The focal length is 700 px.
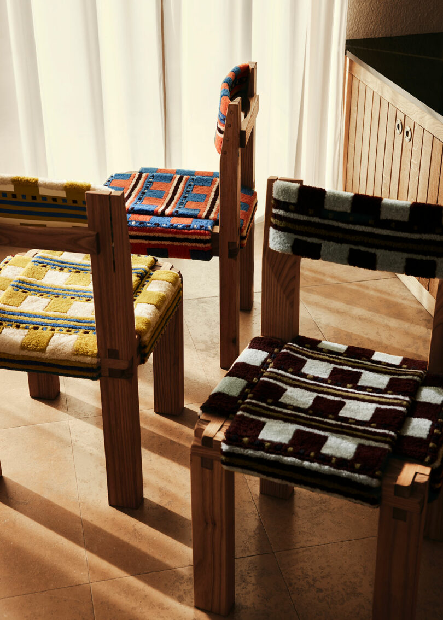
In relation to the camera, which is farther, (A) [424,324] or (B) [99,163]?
(B) [99,163]

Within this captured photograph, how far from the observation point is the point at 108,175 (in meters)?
3.19

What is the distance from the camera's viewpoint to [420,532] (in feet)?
3.90

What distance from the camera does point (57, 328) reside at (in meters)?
1.56

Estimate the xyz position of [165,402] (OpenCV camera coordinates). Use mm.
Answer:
(-161, 269, 2033)

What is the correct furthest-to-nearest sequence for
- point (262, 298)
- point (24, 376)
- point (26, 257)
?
point (24, 376) > point (26, 257) > point (262, 298)

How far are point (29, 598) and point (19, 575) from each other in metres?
0.07

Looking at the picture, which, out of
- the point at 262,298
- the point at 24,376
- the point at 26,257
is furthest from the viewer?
the point at 24,376

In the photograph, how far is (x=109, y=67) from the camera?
3.00 metres

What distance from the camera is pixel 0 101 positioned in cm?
291

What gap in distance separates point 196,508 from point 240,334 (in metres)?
1.14

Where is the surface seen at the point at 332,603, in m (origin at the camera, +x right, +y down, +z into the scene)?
(0.23, 0.62, 1.48)

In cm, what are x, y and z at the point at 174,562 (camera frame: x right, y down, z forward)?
(-11, 57, 158)

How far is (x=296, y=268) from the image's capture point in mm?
1474

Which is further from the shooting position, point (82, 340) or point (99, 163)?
point (99, 163)

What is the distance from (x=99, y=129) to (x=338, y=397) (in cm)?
211

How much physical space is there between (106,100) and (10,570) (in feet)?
6.93

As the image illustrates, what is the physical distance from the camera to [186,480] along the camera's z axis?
1.81 meters

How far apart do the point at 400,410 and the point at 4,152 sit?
2.29 meters

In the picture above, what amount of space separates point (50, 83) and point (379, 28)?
5.00 ft

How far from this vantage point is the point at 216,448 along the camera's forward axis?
1.27 meters

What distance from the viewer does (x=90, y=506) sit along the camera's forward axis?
5.68 ft

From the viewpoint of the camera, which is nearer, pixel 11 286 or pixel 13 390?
pixel 11 286
